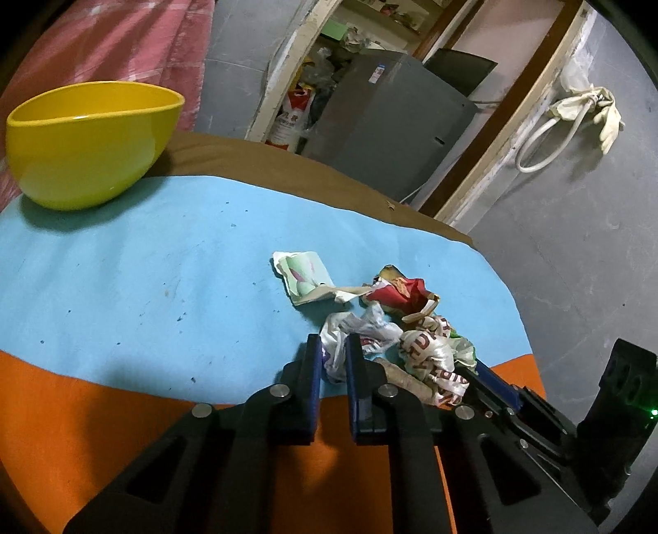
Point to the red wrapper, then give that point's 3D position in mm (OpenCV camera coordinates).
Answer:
(399, 294), at (44, 11, 159)

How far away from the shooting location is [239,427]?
0.059 meters

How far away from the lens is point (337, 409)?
10.3cm

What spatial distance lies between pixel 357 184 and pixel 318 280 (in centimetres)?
14.9

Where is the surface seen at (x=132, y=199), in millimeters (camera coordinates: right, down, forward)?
(-128, -50, 119)

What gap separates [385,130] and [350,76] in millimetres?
420

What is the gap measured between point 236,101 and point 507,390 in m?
0.669

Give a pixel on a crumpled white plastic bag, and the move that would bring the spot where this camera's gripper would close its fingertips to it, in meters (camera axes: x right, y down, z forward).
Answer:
(335, 341), offset (0.002, -0.002, -0.006)

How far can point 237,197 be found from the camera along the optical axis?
0.535 ft

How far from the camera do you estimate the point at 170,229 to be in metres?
0.123

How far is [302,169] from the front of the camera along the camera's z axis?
226mm

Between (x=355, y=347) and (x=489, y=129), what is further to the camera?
(x=489, y=129)

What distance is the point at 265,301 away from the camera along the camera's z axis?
12.6 centimetres

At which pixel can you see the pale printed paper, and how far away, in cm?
(304, 275), 14.9 cm

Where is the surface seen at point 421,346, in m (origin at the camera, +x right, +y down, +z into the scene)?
(0.049, 0.038, 0.128)

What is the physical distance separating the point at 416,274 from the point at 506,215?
80.7 centimetres

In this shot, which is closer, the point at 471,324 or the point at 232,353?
the point at 232,353

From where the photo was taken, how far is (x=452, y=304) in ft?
0.681

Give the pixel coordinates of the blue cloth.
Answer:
(165, 255)

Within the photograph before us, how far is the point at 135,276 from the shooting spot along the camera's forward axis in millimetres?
95

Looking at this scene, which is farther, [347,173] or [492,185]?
[347,173]

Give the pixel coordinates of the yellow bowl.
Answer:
(89,144)
